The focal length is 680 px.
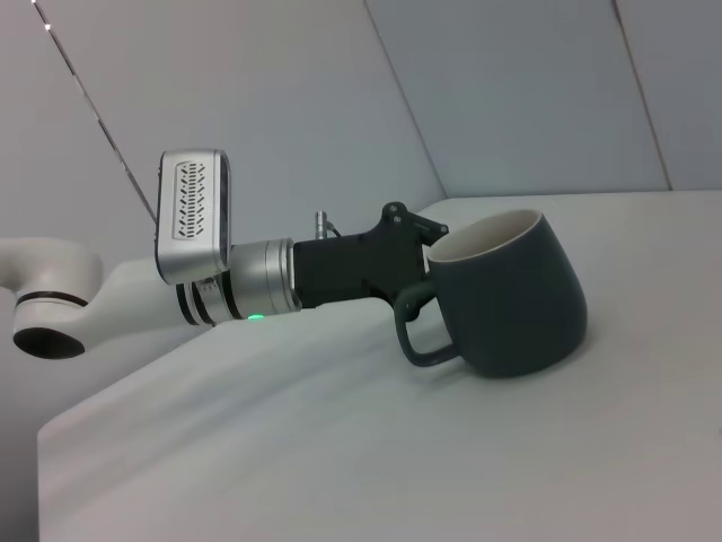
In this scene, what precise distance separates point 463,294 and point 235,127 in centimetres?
50.8

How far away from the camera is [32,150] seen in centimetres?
75.8

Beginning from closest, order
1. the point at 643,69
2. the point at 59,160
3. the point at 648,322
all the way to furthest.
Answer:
the point at 648,322, the point at 643,69, the point at 59,160

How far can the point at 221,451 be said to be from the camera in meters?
0.526

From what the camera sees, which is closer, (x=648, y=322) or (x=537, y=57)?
(x=648, y=322)

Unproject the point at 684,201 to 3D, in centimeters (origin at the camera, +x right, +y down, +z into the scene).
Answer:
(28.4, -6.4, 62.0)

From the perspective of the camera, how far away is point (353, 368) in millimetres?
569

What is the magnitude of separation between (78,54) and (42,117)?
0.265 ft

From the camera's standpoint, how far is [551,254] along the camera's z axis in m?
0.443

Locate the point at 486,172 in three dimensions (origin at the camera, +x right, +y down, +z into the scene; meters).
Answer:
(0.151, -0.128, 0.875)

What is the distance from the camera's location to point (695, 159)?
60.6 centimetres

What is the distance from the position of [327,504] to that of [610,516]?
6.49 inches

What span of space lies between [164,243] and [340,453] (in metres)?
0.179

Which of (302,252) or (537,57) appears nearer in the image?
(302,252)

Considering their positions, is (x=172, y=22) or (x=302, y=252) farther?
(x=172, y=22)

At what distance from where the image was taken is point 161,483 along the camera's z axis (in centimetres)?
51.5

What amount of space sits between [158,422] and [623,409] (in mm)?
431

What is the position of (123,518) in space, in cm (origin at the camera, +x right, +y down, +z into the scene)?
(-17.4, 17.5, 48.9)

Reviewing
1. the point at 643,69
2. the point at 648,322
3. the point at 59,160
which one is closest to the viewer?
the point at 648,322

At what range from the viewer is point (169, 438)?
0.591 meters

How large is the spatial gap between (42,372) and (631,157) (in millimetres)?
681

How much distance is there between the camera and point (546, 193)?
800mm

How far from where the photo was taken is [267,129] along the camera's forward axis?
2.864ft
